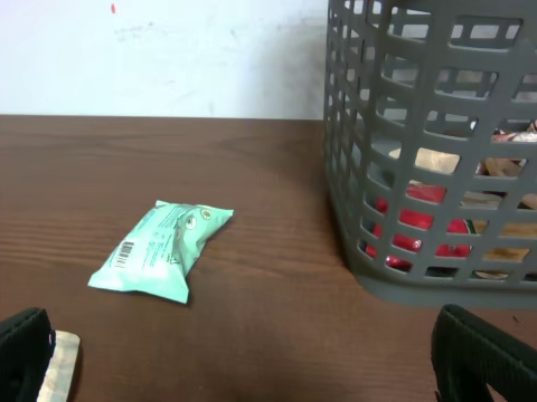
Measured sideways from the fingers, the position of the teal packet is 6.0 cm left.
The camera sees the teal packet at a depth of 29.0 cm.
